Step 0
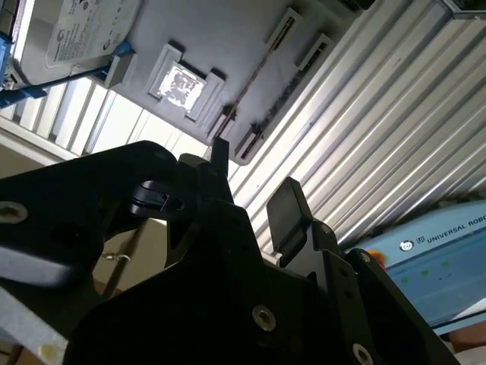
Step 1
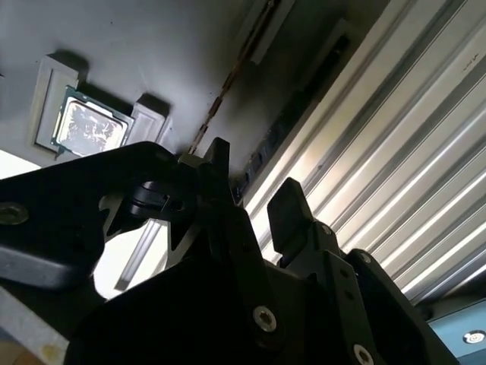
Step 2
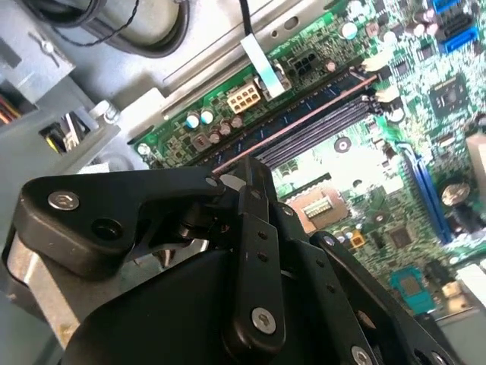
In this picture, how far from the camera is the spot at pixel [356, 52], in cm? 18.0
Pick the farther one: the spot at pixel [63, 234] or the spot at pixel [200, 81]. spot at pixel [200, 81]
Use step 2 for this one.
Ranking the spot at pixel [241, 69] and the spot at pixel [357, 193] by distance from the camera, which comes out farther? spot at pixel [357, 193]
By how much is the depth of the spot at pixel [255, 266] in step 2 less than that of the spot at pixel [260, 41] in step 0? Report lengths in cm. 20.7
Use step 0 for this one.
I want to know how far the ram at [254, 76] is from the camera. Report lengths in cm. 29.9
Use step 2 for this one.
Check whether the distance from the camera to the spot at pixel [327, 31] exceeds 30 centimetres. no
